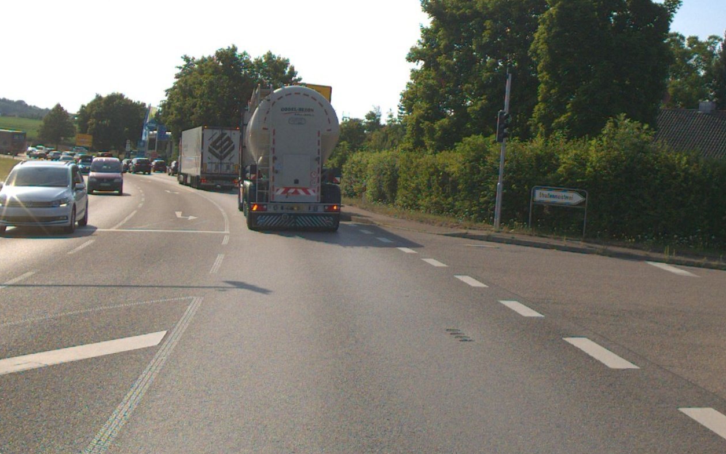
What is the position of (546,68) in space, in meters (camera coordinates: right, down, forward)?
(6.24, -5.13, 31.48)

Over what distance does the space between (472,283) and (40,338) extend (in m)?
6.99

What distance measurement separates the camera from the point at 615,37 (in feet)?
98.6

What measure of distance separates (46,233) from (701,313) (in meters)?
15.4

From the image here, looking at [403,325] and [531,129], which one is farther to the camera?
[531,129]

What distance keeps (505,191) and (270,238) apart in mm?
8746

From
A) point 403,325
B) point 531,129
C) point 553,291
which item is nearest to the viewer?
point 403,325

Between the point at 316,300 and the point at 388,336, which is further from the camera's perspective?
the point at 316,300

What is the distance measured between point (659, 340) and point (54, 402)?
5.73 meters

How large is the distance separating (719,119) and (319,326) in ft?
195

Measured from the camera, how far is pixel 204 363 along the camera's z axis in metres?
7.74

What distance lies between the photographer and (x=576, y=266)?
1850cm

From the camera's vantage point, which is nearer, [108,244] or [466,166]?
[108,244]

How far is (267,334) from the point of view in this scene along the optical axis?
9.10 meters

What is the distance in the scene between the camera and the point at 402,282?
1392cm

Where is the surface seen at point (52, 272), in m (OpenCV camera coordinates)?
(-4.74, 0.66, 14.36)

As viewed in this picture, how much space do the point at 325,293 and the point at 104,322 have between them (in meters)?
3.47

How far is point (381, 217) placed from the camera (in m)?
31.1

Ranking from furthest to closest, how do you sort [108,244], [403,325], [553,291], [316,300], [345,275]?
[108,244]
[345,275]
[553,291]
[316,300]
[403,325]

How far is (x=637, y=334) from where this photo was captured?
30.9ft

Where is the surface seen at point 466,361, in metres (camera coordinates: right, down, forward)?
(0.87, 1.08, 7.95)

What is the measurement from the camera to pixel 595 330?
9.78 metres

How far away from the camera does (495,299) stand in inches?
479
